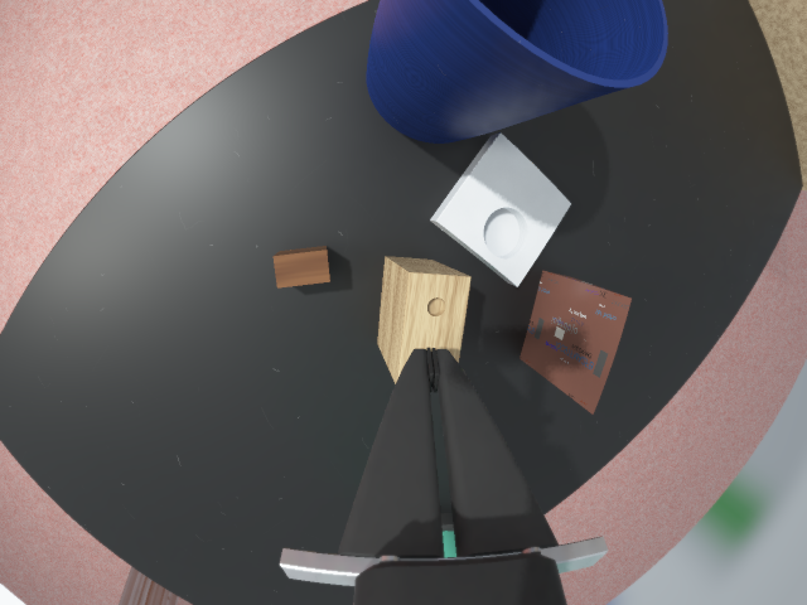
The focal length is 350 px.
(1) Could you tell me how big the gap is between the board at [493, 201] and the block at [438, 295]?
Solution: About 2.2 centimetres
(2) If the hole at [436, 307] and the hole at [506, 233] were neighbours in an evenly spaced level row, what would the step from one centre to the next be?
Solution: About 8.1 centimetres
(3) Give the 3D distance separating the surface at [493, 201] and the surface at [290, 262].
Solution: About 14.6 centimetres
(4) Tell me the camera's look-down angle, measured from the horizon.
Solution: About 71 deg
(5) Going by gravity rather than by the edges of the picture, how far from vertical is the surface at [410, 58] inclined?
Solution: About 1 deg
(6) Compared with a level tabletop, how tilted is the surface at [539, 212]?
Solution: About 0 deg
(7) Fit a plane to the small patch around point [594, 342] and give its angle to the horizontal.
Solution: About 90 deg
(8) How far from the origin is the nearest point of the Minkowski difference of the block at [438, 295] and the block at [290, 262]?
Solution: About 3.9 centimetres
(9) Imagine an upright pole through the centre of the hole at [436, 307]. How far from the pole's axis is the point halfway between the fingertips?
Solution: About 2.1 centimetres
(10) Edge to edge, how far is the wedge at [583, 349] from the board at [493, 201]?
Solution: About 2.1 centimetres
